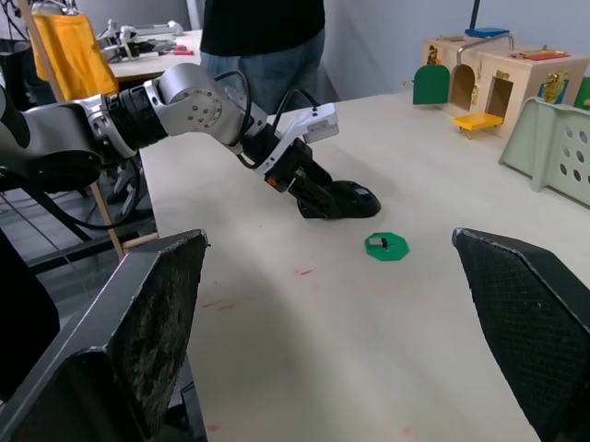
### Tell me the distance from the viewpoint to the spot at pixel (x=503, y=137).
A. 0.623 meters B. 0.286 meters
A.

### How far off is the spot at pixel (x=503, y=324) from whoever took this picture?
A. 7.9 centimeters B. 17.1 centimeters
A.

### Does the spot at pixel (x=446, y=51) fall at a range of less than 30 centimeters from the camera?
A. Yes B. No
B.

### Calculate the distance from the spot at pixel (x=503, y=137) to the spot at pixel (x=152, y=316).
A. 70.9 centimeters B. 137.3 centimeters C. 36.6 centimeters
A.

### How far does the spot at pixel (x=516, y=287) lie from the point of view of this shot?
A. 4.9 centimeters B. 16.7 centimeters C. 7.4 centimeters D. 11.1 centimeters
C.

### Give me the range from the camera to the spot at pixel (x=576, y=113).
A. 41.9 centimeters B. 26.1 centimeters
A.

